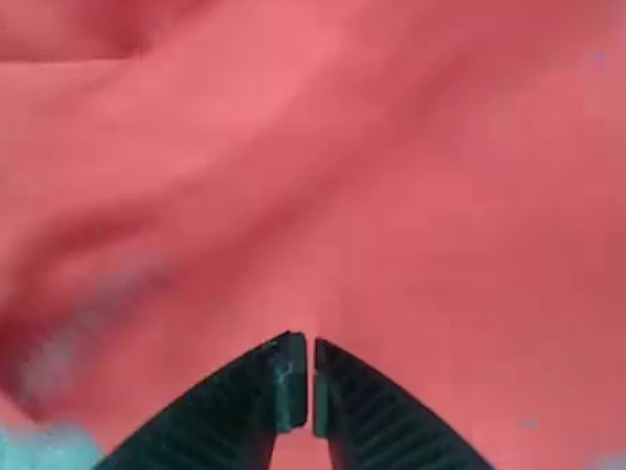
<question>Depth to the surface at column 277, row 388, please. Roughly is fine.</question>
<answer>0.12 m</answer>
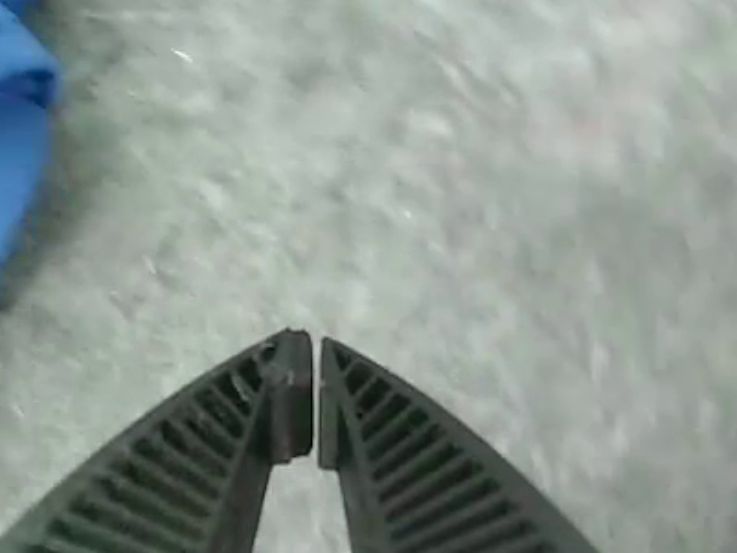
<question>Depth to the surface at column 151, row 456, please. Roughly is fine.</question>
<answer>0.11 m</answer>
